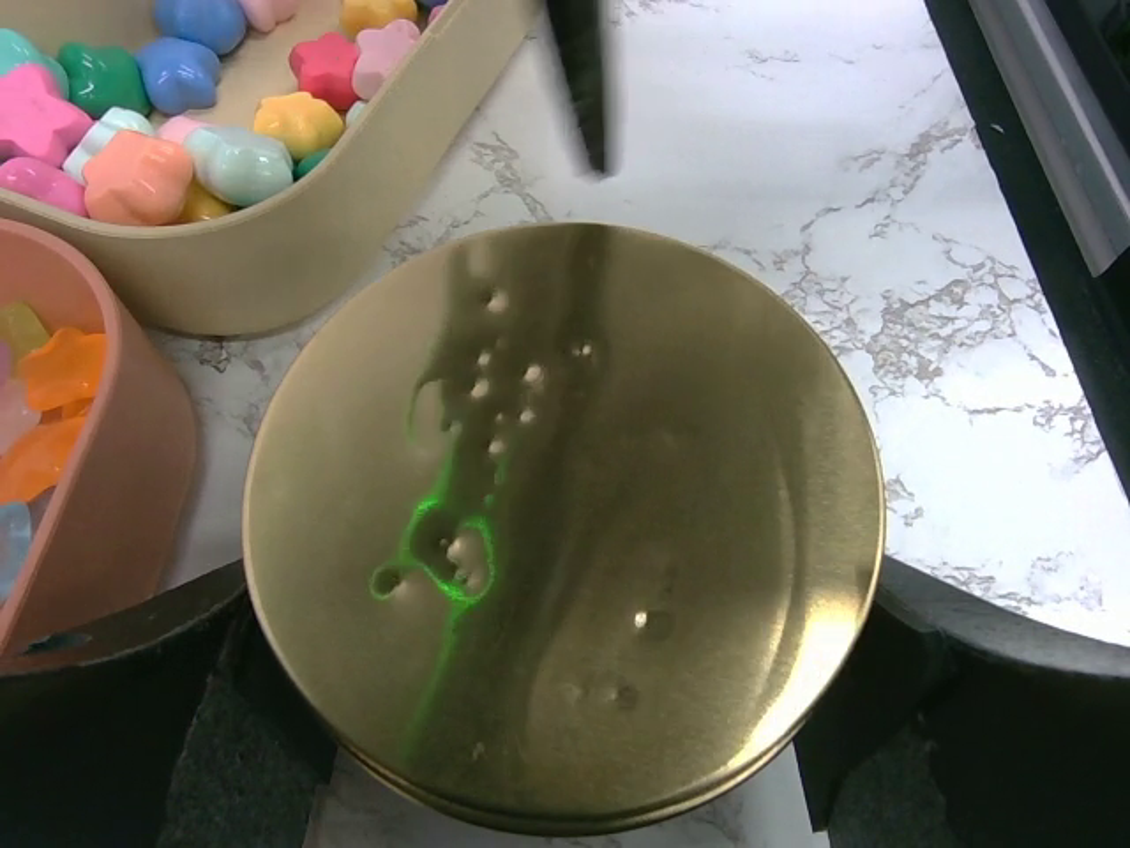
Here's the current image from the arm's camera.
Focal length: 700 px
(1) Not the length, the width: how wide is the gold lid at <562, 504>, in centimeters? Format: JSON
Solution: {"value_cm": 7.8}
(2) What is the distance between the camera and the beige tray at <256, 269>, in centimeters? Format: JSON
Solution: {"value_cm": 14.8}
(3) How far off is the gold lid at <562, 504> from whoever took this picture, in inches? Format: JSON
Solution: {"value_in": 3.3}
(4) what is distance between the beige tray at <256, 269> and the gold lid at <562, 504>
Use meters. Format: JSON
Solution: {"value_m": 0.102}
